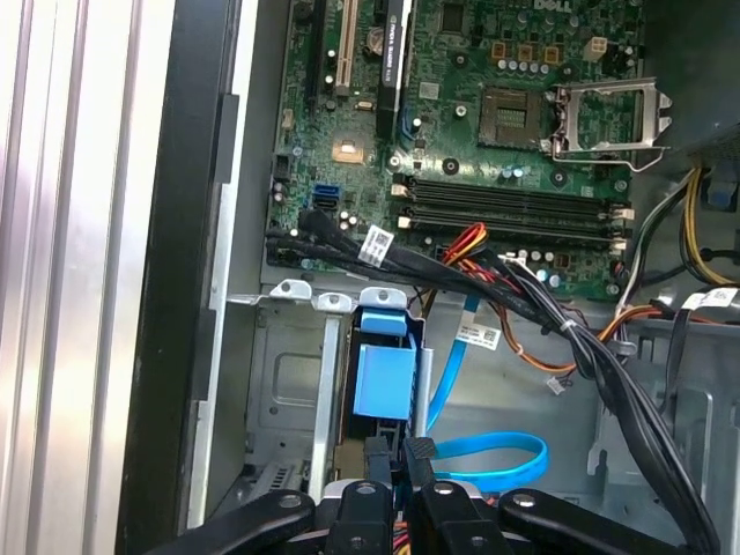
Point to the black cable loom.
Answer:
[555,311]

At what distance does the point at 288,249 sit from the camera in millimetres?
298

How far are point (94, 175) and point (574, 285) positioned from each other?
35.1 cm

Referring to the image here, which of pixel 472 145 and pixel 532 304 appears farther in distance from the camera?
pixel 472 145

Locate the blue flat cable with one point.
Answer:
(496, 445)

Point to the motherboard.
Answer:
(520, 150)

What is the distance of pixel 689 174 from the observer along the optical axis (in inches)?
12.04

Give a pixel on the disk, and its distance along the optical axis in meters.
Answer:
(382, 379), 0.171 meters

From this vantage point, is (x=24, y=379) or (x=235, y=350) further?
(x=24, y=379)

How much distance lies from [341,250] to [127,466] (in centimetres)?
14.4

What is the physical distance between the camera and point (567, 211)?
0.308 metres

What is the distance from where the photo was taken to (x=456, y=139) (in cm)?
31.6

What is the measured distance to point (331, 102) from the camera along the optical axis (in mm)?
311

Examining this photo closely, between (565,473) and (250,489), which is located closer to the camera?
(250,489)

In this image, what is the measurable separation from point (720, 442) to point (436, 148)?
0.230m

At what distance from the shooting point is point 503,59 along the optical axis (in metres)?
0.317

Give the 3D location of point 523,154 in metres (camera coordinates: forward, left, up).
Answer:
(0.317, -0.108, 0.089)

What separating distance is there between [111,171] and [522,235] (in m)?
0.292

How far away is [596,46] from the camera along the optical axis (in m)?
0.308

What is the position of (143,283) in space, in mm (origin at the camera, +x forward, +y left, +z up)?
(154, 75, 0)

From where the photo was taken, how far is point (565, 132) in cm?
30.8
